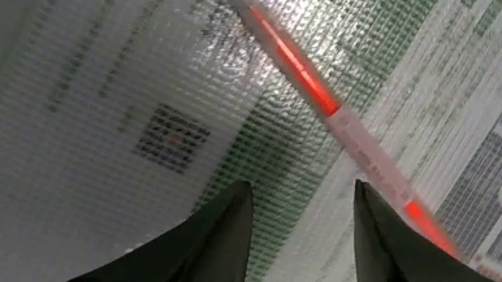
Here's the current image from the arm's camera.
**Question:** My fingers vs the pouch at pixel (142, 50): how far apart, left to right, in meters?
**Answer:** Left 0.054 meters

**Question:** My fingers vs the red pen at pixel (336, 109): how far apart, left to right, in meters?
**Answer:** Right 0.011 meters

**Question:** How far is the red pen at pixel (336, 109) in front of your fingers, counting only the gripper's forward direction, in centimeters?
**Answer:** 4.4 centimeters

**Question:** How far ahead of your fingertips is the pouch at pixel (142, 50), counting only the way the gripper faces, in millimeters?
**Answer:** 46 millimeters

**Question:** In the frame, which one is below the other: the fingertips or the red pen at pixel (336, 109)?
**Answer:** The fingertips

